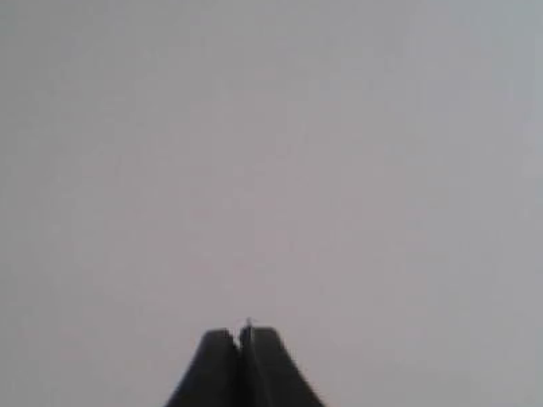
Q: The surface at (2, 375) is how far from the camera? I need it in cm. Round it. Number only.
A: 64
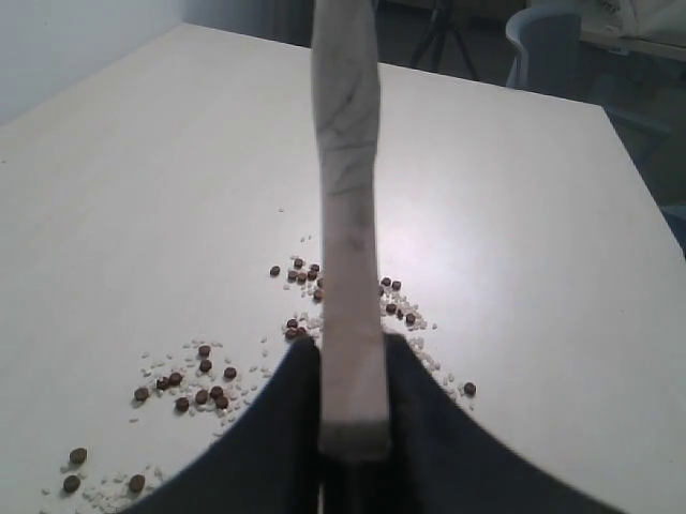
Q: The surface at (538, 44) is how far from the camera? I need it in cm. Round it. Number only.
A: 103
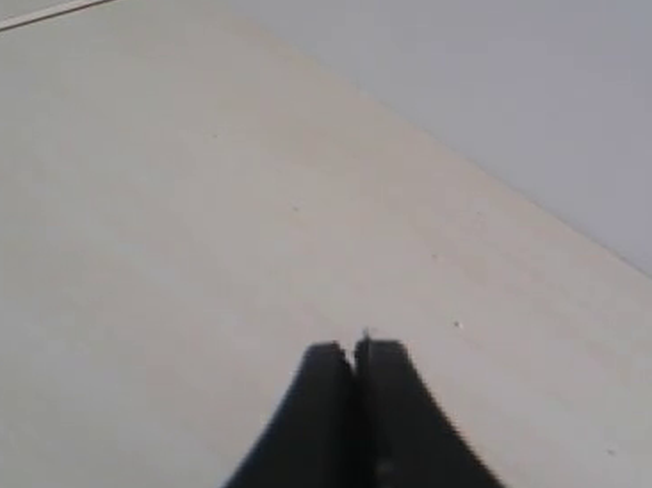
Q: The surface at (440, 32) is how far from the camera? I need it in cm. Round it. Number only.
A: 61
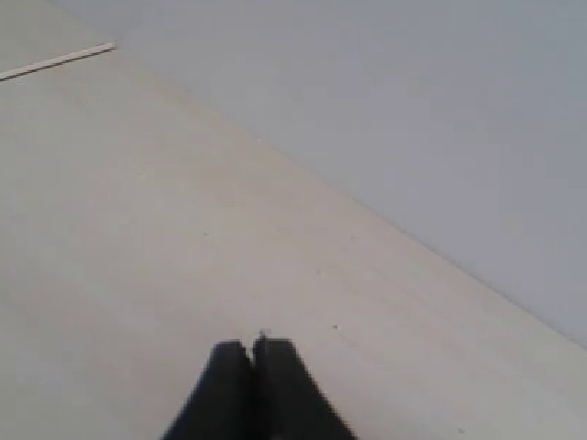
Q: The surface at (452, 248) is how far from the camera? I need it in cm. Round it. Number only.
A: 66
